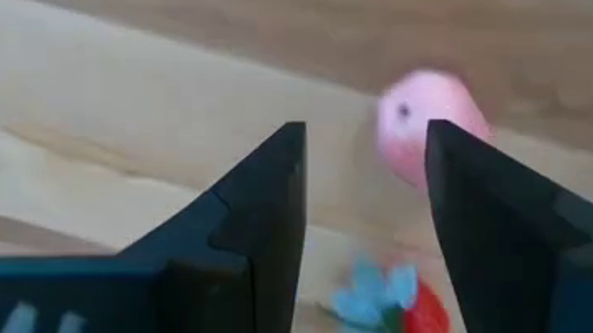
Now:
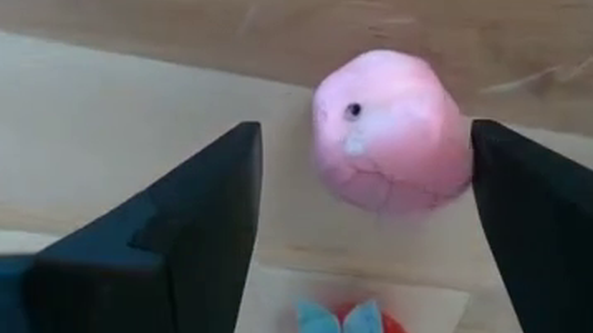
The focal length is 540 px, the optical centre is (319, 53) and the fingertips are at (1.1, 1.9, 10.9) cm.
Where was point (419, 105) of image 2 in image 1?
[449, 109]
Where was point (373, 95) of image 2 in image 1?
[419, 103]
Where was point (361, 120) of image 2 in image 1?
[409, 121]
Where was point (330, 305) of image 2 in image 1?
[377, 262]
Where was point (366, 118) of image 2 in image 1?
[413, 120]
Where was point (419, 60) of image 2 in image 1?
[456, 79]
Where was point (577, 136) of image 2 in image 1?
[580, 152]
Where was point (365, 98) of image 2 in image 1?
[413, 104]
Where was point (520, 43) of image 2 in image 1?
[535, 74]
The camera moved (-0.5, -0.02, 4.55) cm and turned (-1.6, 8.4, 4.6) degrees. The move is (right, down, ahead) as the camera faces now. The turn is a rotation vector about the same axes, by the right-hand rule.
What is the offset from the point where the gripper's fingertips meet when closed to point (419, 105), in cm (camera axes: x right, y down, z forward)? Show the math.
Match in image 1: (449, 109)
Lens distortion: small
Without the rotation = (449, 109) rotated by (1.6, -8.4, -4.6) degrees = (371, 85)
Shift in x = 371 - 419 = -48 px
Pixels from centre = 371 - 319 = 52 px
Depth = (focal length * move right - pixels from centre * move ahead) / shift = (540 * (-0.5) - 52 * 4.55) / (-48) = (-270 - 236.6) / (-48) = -506.6 / (-48) = 10.6 cm
Right of the camera = (x - centre x) * depth / focal length = (419 - 319) * 10.6 / 540 = 2.0 cm
Down from the camera = (y - centre y) * depth / focal length = (105 - 53) * 10.6 / 540 = 1.0 cm
Offset = (right, down, depth) - fingertips = (2.0, 1.0, 10.6) - (1.1, 1.9, 10.9) = (0.9, -0.9, -0.3) cm
Is that point where the fingertips would close? yes
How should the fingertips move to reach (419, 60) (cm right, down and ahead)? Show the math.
Match in image 1: (456, 79)
Lens distortion: small
Without the rotation = (456, 79) rotated by (1.6, -8.4, -4.6) degrees = (375, 56)
Shift in x = 375 - 419 = -44 px
Pixels from centre = 375 - 319 = 56 px
Depth = (focal length * move right - pixels from centre * move ahead) / shift = (540 * (-0.5) - 56 * 4.55) / (-44) = (-270 - 254.8) / (-44) = -524.8 / (-44) = 11.9 cm
Right of the camera = (x - centre x) * depth / focal length = (419 - 319) * 11.9 / 540 = 2.2 cm
Down from the camera = (y - centre y) * depth / focal length = (60 - 53) * 11.9 / 540 = 0.2 cm
Offset = (right, down, depth) - fingertips = (2.2, 0.2, 11.9) - (1.1, 1.9, 10.9) = (1.1, -1.7, 1.0) cm
Is that point where the fingertips would close? no
